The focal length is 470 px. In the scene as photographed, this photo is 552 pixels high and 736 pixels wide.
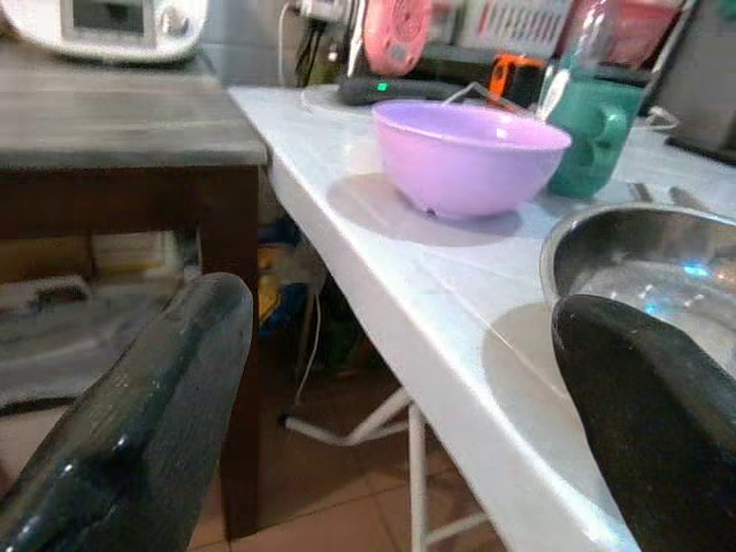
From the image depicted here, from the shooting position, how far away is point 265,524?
849mm

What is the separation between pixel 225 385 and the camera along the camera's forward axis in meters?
0.09

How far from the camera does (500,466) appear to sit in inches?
6.87

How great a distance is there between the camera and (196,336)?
0.07 m

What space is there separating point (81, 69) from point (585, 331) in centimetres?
77.5

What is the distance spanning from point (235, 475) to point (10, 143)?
56.3 cm

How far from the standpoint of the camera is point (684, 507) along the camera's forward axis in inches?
2.50

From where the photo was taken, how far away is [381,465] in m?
0.98

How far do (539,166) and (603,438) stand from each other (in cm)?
23.1

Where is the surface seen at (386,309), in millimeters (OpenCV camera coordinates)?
(7, 20, 255)

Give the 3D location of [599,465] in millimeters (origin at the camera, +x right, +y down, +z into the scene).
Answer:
(41, 35, 85)

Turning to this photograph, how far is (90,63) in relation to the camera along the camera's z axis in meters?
0.69

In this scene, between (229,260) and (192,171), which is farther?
(229,260)

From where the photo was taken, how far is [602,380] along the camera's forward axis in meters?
0.08

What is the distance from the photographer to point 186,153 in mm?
417

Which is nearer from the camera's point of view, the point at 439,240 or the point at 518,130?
the point at 439,240

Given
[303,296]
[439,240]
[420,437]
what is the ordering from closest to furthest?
1. [439,240]
2. [420,437]
3. [303,296]

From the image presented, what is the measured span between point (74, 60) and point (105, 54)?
0.07 meters

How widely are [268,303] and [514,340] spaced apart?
693 mm

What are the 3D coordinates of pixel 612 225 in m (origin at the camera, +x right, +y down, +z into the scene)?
(0.121, -0.024, 0.238)

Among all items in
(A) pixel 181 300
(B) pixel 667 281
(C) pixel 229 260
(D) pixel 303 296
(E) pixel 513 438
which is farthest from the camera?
(D) pixel 303 296

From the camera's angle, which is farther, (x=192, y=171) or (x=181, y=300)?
(x=192, y=171)

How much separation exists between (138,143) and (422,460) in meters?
0.56
